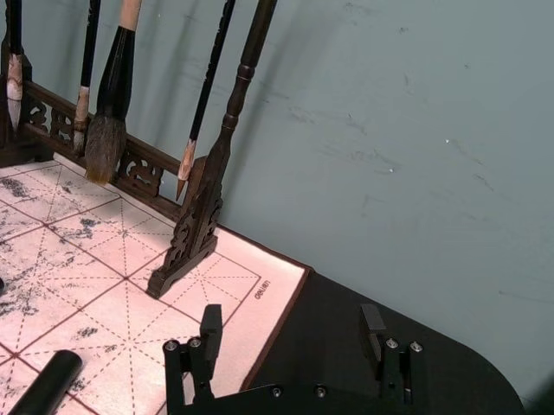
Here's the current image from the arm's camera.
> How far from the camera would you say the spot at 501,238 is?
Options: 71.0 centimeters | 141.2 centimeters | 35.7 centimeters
35.7 centimeters
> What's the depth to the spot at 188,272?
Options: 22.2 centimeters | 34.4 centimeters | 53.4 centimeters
34.4 centimeters
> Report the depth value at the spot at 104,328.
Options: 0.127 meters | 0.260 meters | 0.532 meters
0.260 meters
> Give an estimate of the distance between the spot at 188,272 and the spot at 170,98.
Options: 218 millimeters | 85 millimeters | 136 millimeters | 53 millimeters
218 millimeters
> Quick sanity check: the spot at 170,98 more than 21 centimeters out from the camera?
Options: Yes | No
Yes
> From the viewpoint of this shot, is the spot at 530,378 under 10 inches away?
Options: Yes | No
No
